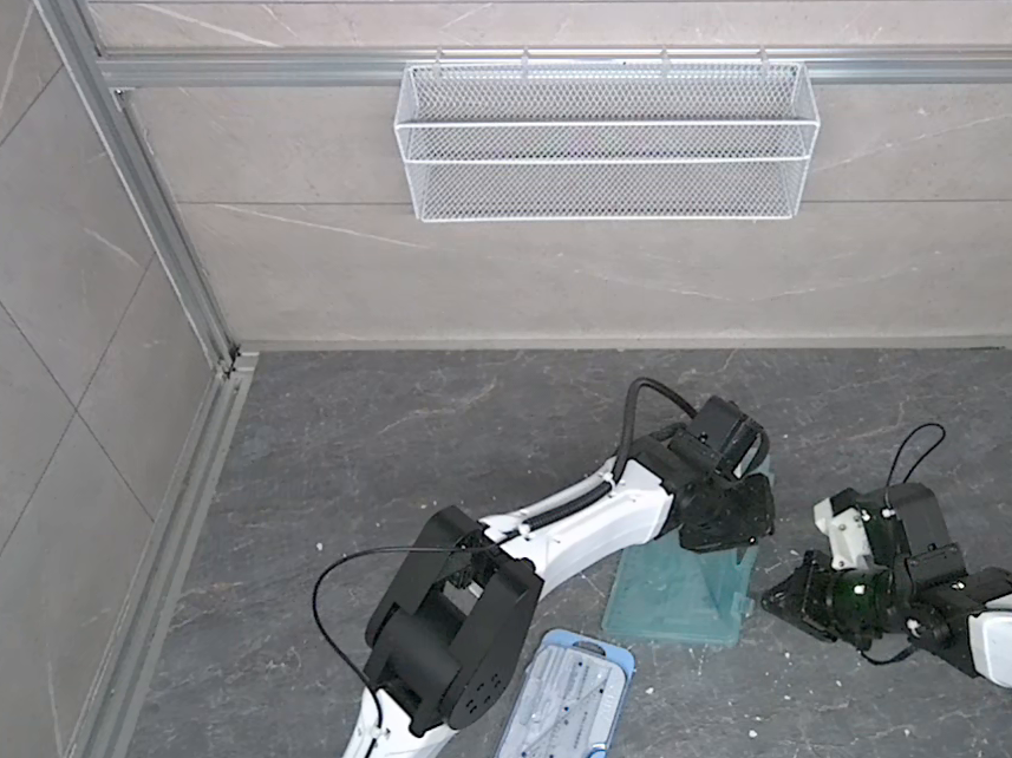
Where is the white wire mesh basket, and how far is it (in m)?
(663, 155), 0.901 m
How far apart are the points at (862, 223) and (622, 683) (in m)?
0.659
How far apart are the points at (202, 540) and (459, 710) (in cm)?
60.7
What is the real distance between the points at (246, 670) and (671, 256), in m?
0.720
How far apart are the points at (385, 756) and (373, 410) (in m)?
0.635
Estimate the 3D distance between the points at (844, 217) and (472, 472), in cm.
58.0
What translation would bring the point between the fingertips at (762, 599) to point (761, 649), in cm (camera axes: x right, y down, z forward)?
0.8, 6.5, 4.7
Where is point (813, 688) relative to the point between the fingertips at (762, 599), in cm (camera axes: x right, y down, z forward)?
5.8, 9.9, 2.1
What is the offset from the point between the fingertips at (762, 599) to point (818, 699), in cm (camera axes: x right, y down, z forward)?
6.2, 10.8, 1.2
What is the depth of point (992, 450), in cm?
111.9
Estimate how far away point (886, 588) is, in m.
0.747
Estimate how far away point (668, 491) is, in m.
0.708
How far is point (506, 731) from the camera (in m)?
0.864
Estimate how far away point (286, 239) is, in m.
1.139
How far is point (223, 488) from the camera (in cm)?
108.6
